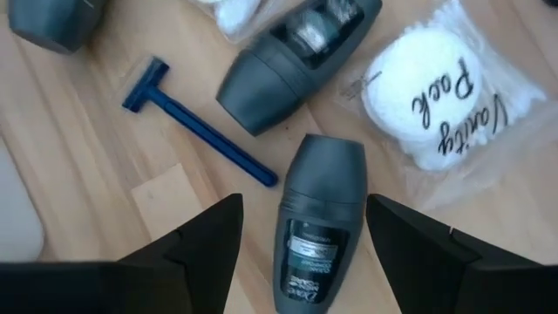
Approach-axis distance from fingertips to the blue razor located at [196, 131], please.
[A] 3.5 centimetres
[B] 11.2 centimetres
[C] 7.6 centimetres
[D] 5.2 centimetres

[C] 7.6 centimetres

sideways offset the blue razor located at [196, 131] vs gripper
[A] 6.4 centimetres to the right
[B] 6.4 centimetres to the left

[B] 6.4 centimetres to the left

